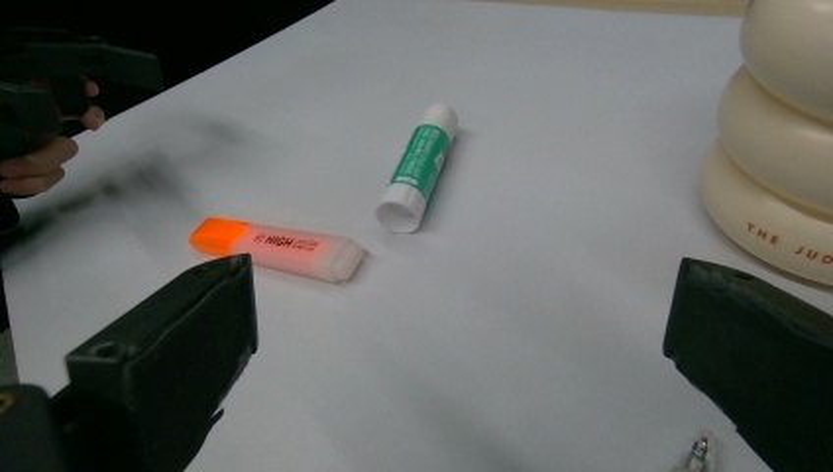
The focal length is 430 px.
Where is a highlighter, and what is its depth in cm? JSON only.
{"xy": [323, 256], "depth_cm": 22.1}
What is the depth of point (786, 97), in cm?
13.7
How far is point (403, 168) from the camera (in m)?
0.241
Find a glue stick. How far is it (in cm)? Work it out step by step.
Pixel: (399, 211)
Endpoints: (402, 160), (438, 176)
Size in pixels = sqrt((438 - 402)**2 + (176 - 160)**2) = 39 px
True size ~ 2.2 cm
Distance = focal length * true size / size in pixels = 430 * 2.2 / 39 = 24.3 cm
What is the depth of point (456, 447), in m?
0.154
